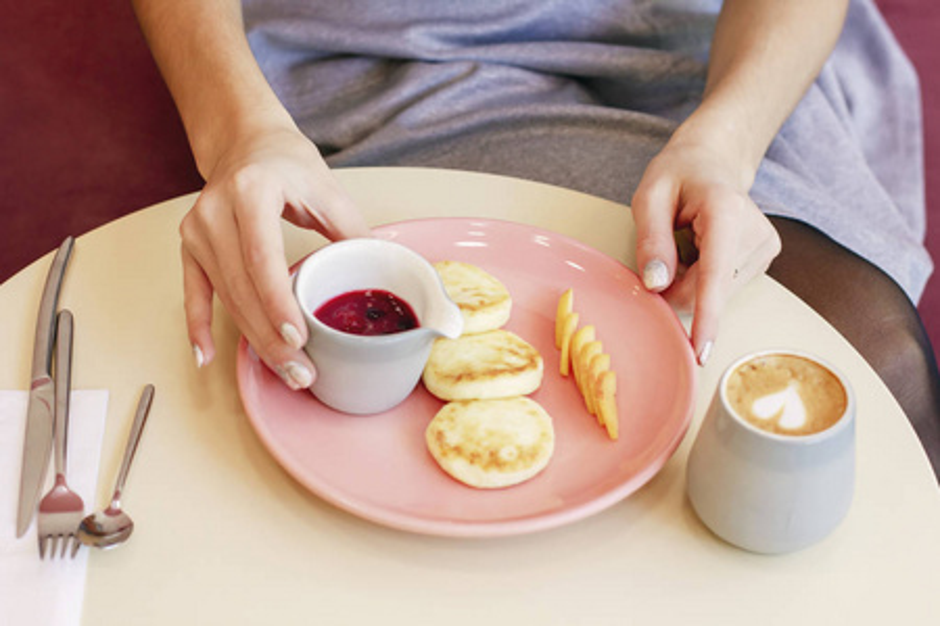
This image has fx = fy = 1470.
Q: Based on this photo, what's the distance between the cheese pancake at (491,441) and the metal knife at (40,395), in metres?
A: Best guess: 0.278m.
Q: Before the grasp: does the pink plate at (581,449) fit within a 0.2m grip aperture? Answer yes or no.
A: no
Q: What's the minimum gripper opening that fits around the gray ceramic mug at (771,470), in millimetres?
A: Roughly 91mm.
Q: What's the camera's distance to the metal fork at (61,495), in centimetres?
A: It's 83.4cm away.
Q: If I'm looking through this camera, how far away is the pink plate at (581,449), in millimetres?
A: Roughly 887mm.
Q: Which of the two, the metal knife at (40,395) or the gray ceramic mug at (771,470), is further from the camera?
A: It's the metal knife.
